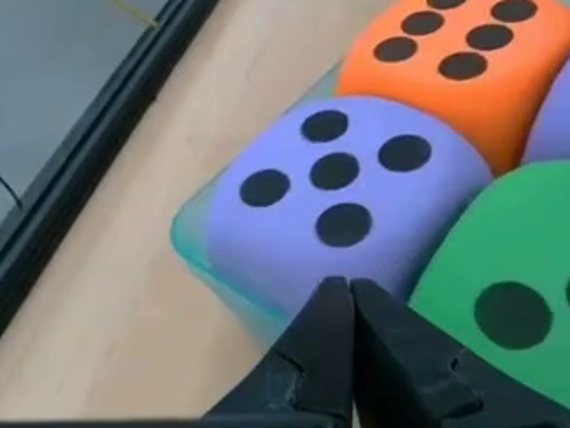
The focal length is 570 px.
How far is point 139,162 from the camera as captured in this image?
34.1cm

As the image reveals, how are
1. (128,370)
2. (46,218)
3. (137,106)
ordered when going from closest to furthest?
(128,370), (46,218), (137,106)

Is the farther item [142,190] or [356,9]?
[356,9]

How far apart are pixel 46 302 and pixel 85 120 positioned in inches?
4.78

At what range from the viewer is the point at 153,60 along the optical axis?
15.13 inches

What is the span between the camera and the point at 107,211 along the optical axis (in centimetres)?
32.0

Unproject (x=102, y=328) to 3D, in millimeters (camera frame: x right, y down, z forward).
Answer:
(-85, 53, 267)

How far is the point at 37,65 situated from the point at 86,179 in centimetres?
218.2

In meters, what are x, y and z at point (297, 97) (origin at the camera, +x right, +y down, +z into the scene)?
(0.007, -0.071, 0.343)

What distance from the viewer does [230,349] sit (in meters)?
0.243

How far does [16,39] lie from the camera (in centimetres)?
245.7

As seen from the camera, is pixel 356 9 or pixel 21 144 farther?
pixel 21 144

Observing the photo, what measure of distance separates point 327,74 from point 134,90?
0.126 metres

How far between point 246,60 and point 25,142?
5.758ft

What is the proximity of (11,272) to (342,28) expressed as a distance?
252mm

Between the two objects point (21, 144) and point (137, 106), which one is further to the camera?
point (21, 144)

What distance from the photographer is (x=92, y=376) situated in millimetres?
252

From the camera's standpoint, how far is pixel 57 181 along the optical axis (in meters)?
0.322

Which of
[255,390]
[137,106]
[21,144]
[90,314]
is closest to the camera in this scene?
[255,390]

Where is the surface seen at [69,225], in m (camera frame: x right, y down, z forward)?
(-0.120, 0.006, 0.318)

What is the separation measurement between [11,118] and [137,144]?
1.932 m

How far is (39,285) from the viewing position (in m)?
0.297

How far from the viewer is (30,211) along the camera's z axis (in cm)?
30.9
